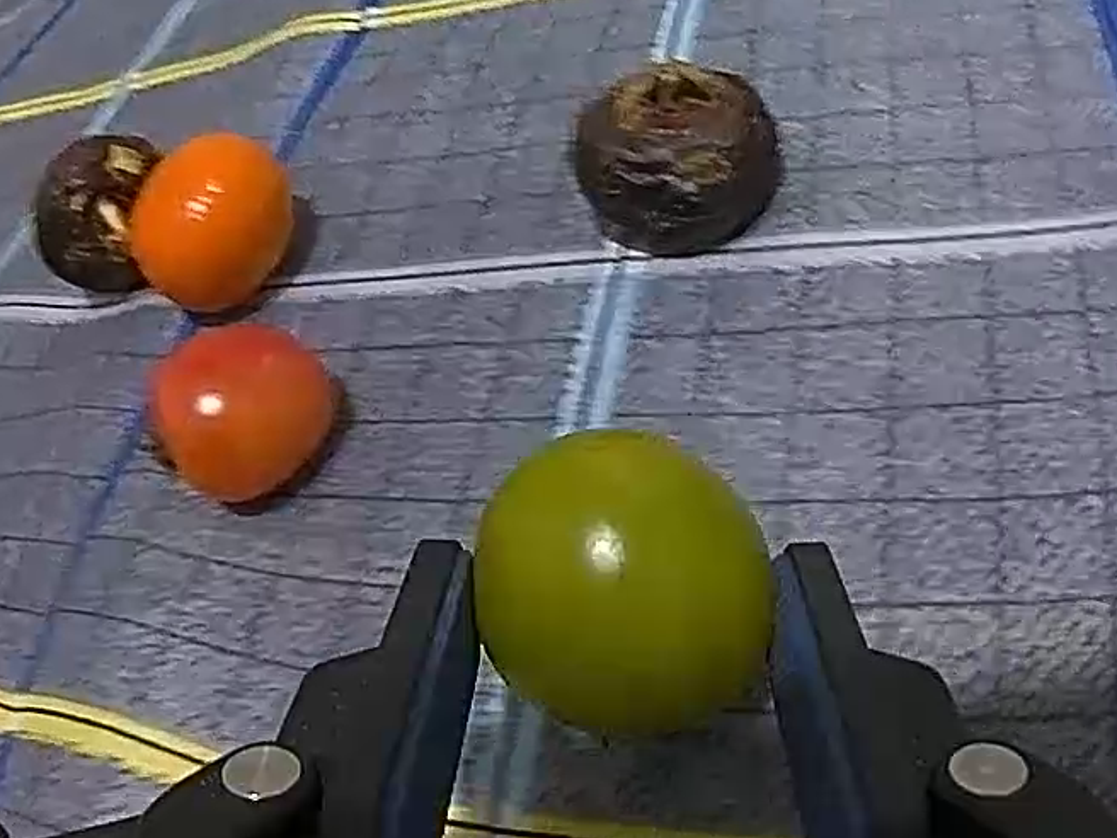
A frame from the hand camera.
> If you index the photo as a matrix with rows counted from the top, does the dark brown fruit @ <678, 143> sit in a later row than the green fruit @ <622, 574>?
no
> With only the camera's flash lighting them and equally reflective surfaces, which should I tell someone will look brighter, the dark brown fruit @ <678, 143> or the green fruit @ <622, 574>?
the green fruit
